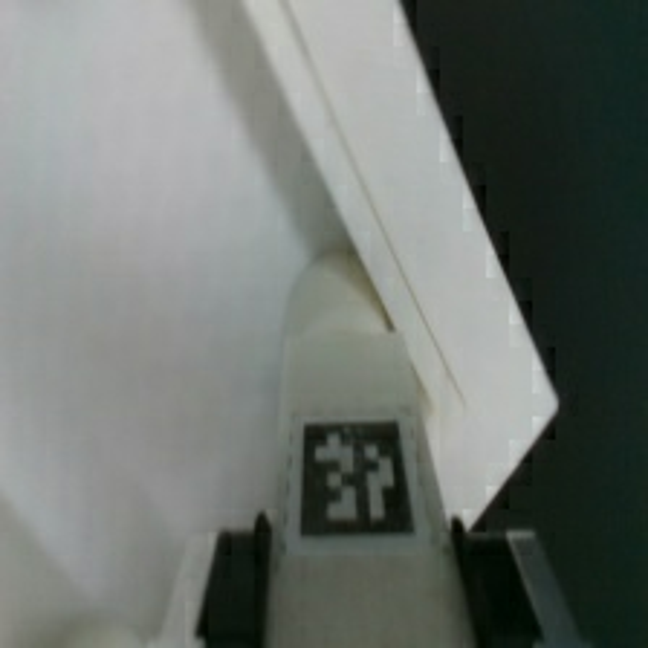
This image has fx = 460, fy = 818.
[INFO] lens-to-pixel <420, 371> distance: 5 inches
[INFO] pixel <143, 258> depth: 6 inches
[INFO] pixel <247, 525>/pixel <452, 229> farther from lens: pixel <247, 525>
[INFO] Euclidean distance pixel <360, 96> to pixel <7, 328>: 5 inches
[INFO] est. distance pixel <247, 525> to pixel <452, 229>: 4 inches
[INFO] range to pixel <7, 328>: 6 inches
